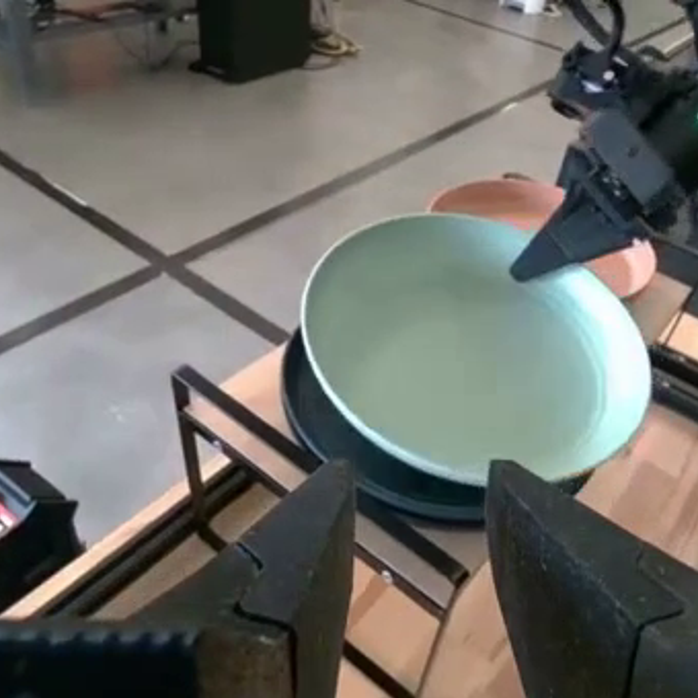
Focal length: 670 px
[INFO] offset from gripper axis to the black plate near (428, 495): 1.9 cm right, then 11.8 cm down.
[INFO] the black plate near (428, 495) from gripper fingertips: 23.5 cm.
